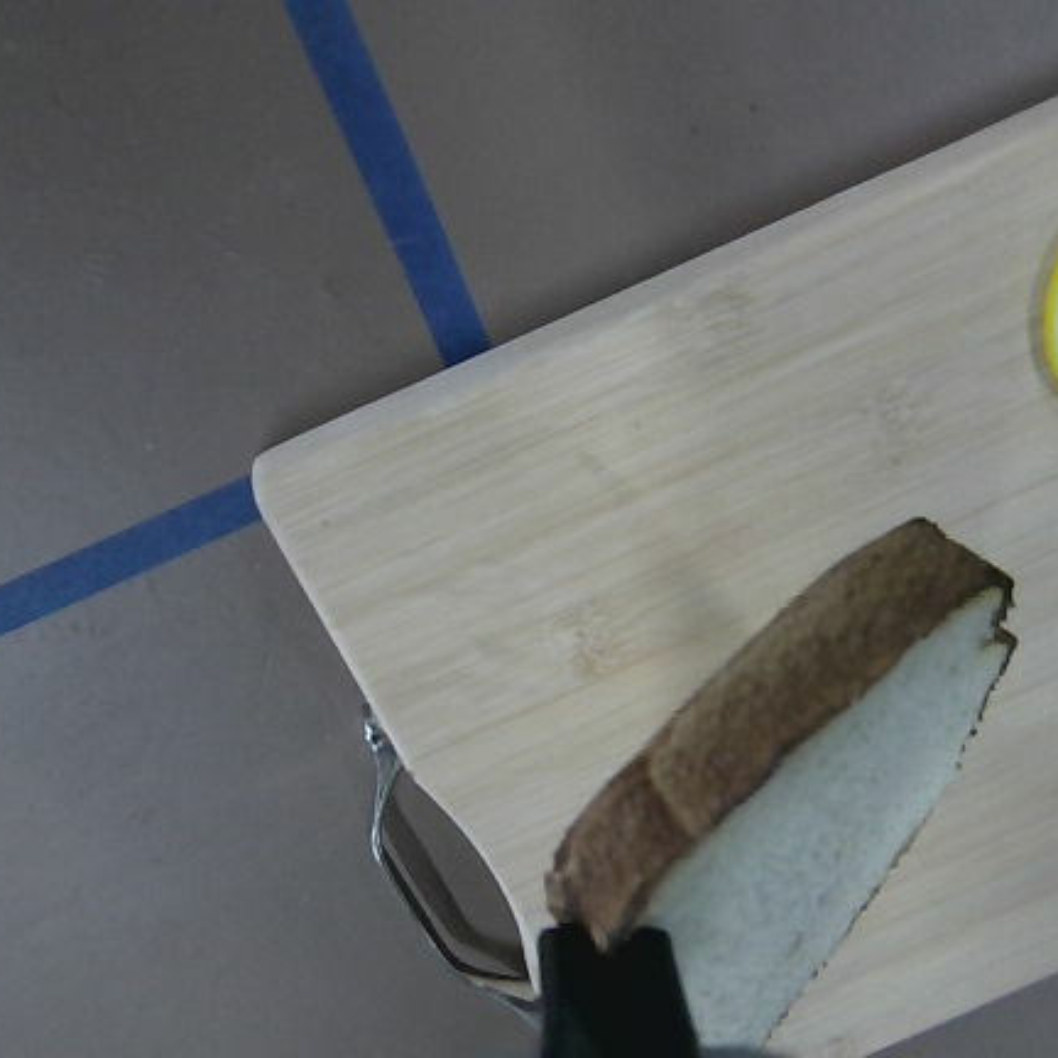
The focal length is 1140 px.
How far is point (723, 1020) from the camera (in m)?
0.169
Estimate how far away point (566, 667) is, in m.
0.246
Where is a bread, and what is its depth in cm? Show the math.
Pixel: (745, 838)
Edges: (668, 930), (967, 551)
Apparent size = √((967 - 668)² + (930 - 551)²) = 483 px
True size ≈ 7.0 cm
Depth = focal length × true size / apparent size = 1140 × 7.0 / 483 = 16.5 cm
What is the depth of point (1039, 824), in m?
0.299
